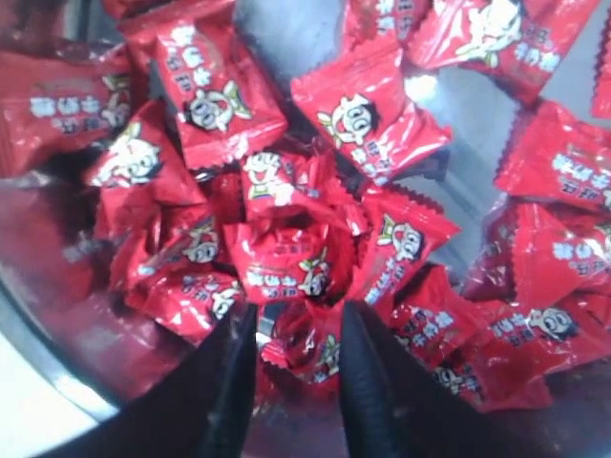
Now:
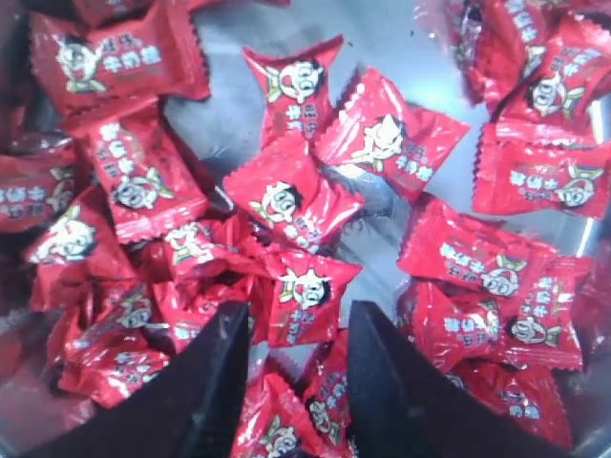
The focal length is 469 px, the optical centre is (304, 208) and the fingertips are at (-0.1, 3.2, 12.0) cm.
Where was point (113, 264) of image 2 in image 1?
[181, 188]
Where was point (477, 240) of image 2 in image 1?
[603, 149]
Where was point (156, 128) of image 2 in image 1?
[232, 33]
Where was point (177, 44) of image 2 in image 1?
out of view
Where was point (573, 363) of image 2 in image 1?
out of view
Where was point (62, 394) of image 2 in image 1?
[128, 313]
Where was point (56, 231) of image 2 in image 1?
[117, 151]
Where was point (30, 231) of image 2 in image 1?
[87, 150]
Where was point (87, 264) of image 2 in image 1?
[153, 187]
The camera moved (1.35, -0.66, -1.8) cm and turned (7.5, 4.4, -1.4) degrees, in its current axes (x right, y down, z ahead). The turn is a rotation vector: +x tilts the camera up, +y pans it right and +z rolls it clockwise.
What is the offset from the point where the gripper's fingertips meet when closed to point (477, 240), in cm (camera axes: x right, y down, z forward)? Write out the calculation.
In image 1: (603, 149)
Lens distortion: small
With the camera's turn undone = (603, 149) rotated by (-7.5, -4.4, 1.4) degrees = (553, 218)
Parallax in x = 553 - 477 = 76 px
Pixels from centre = 553 - 304 = 249 px
Depth = (focal length * move right - pixels from centre * move ahead) / parallax = (469 * 1.35 - 249 * (-1.8)) / 76 = (633.15 - (-448.2)) / 76 = 1081.35 / 76 = 14.2 cm
Right of the camera = (x - centre x) * depth / focal length = (477 - 304) * 14.2 / 469 = 5.2 cm
Down from the camera = (y - centre y) * depth / focal length = (240 - 208) * 14.2 / 469 = 1.0 cm
Offset = (right, down, depth) - fingertips = (5.2, 1.0, 14.2) - (-0.1, 3.2, 12.0) = (5.3, -2.2, 2.2) cm
Would the fingertips close on that exact spot? no
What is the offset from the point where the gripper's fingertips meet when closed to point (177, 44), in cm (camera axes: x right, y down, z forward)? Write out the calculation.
In image 1: out of view, so can't triangulate
Depth: about 12.7 cm
Right of the camera = (x - centre x) * depth / focal length = (177 - 304) * 12.7 / 469 = -3.4 cm
Down from the camera = (y - centre y) * depth / focal length = (44 - 208) * 12.7 / 469 = -4.4 cm
Offset = (right, down, depth) - fingertips = (-3.4, -4.4, 12.7) - (-0.1, 3.2, 12.0) = (-3.3, -7.6, 0.7) cm
Would the fingertips close on that exact spot? no
